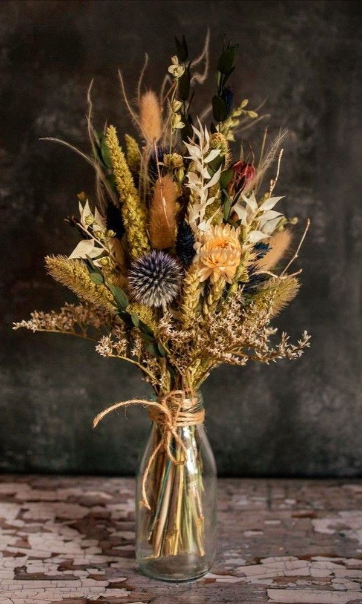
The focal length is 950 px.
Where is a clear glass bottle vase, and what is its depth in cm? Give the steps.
Position in the image: (177, 506)
Endpoints: (172, 580), (185, 400)
Size in the image = √((185 - 172)² + (580 - 400)²) = 180 px
Actual size ≈ 13.9 cm
Depth = focal length · actual size / size in the image = 950 · 13.9 / 180 = 73.4 cm
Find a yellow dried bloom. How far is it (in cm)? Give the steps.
Position in the image: (129, 198)
Endpoints: (109, 126), (142, 255)
Size in the image = √((142 - 109)² + (255 - 126)²) = 133 px
Actual size ≈ 9.8 cm
Depth = focal length · actual size / size in the image = 950 · 9.8 / 133 = 70.0 cm
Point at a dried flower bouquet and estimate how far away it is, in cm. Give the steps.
Position in the image: (177, 262)
Endpoints: (167, 552), (185, 40)
Size in the image = √((185 - 167)² + (552 - 40)²) = 512 px
Actual size ≈ 38.0 cm
Depth = focal length · actual size / size in the image = 950 · 38.0 / 512 = 70.5 cm
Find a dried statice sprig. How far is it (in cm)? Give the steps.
Position in the image: (69, 321)
Endpoints: (13, 324), (116, 320)
Size in the image = √((116 - 13)² + (324 - 320)²) = 103 px
Actual size ≈ 8.2 cm
Depth = focal length · actual size / size in the image = 950 · 8.2 / 103 = 75.6 cm
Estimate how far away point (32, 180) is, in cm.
89.3
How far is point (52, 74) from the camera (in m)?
0.882
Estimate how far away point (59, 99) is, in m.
0.887
